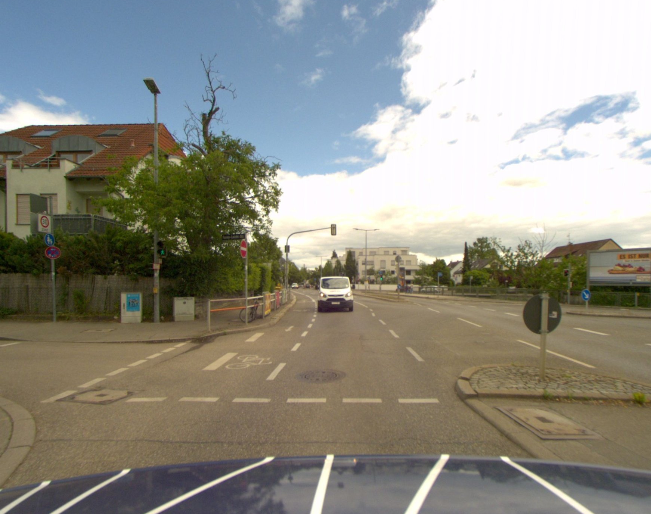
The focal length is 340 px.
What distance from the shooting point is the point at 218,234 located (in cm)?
1359

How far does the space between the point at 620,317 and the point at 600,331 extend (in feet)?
20.5

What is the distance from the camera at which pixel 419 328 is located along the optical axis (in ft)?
35.6

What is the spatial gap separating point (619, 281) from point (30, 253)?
35642mm

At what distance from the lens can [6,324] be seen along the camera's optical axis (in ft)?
37.7

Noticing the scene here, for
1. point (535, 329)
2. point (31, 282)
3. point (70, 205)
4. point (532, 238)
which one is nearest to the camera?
point (535, 329)

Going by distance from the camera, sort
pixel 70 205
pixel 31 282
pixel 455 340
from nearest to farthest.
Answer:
pixel 455 340 < pixel 31 282 < pixel 70 205

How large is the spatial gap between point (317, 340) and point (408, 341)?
2.62 metres

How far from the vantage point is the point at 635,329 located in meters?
10.9

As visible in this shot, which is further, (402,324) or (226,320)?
(226,320)

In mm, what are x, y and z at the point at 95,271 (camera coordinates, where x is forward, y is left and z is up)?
(12623, 8438, -588)

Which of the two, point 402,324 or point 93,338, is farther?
point 402,324

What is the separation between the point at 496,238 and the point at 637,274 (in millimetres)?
11215

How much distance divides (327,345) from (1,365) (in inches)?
275

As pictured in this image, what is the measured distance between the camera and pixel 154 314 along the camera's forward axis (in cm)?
1230

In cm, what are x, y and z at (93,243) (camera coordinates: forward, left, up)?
(1244, 832, 45)

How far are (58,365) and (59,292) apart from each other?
255 inches

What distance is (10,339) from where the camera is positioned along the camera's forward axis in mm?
9286

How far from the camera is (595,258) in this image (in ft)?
88.2

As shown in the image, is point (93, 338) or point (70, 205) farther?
point (70, 205)

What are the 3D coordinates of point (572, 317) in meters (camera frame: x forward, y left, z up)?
(14.19, -10.56, -2.62)

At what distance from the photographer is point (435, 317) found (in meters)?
14.2

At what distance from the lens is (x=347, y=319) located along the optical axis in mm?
13560
